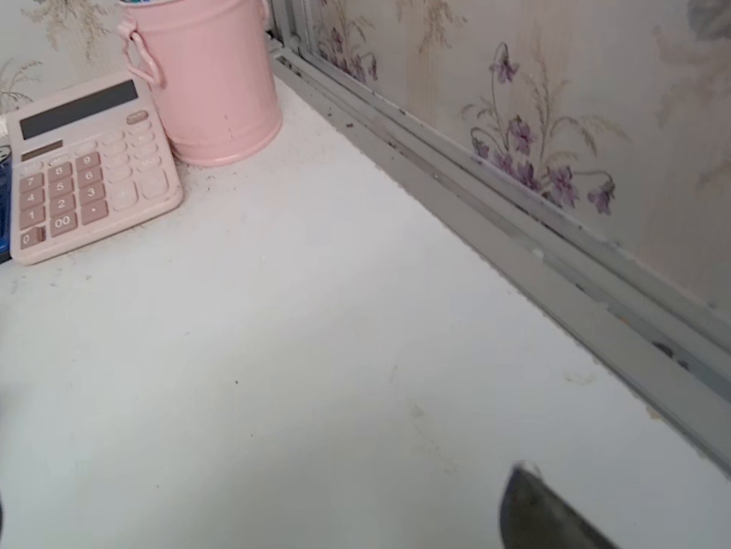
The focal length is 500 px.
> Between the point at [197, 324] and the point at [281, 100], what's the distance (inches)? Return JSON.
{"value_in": 8.5}
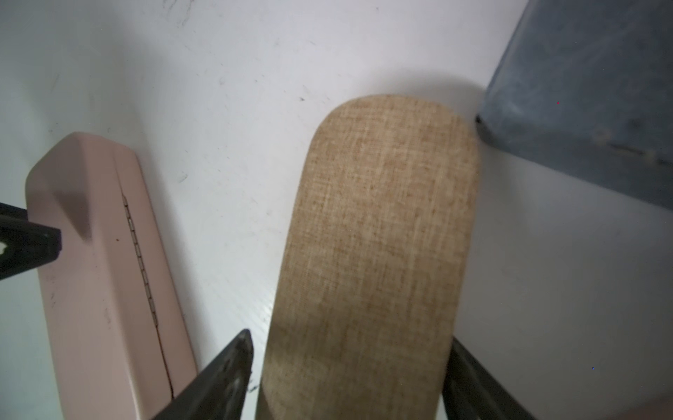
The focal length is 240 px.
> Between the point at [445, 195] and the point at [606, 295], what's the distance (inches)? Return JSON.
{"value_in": 2.7}
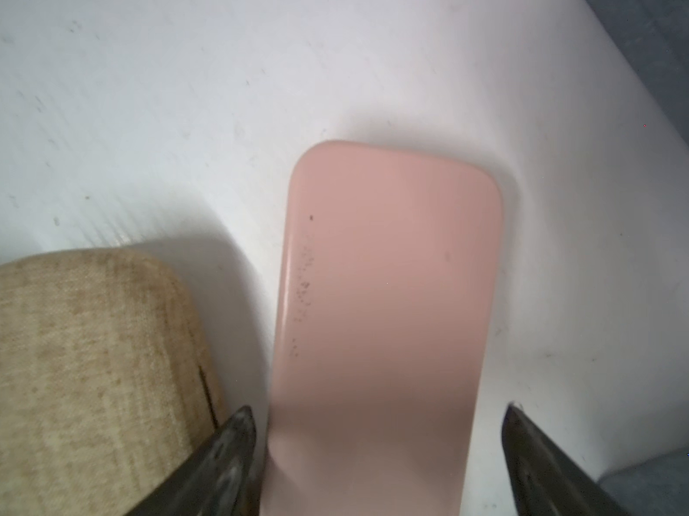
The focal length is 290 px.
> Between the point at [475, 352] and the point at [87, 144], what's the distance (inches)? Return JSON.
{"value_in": 5.9}
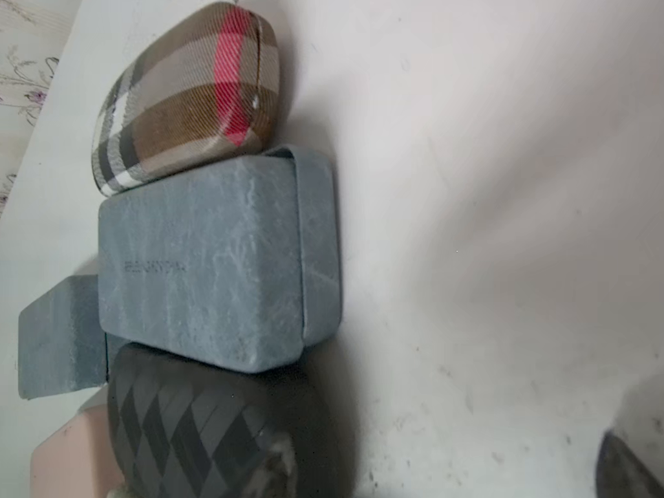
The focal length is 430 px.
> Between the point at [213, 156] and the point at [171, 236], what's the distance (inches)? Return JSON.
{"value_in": 1.3}
